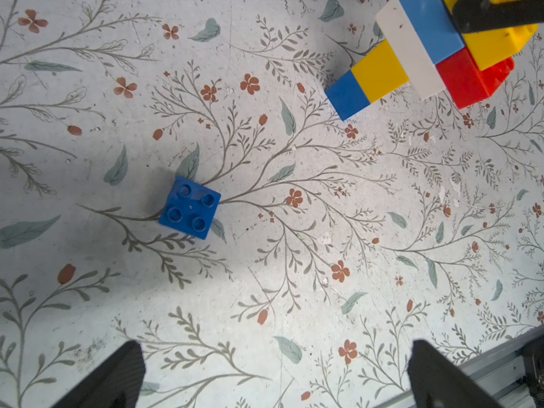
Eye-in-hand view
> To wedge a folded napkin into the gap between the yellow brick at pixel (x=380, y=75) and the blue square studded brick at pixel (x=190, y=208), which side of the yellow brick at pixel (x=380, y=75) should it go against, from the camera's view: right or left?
left
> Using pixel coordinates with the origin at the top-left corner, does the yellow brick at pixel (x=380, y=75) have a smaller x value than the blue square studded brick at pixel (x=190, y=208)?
no
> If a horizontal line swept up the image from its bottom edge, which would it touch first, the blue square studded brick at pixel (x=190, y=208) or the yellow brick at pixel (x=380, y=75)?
the blue square studded brick
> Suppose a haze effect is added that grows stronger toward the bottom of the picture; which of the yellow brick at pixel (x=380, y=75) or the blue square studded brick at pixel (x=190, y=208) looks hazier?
the blue square studded brick
